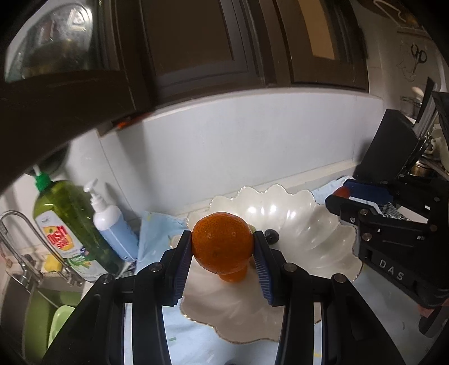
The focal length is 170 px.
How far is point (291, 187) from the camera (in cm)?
36.9
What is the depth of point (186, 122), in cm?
26.6
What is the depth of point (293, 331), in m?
0.040
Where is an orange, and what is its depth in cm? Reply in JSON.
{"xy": [222, 243], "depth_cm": 10.2}
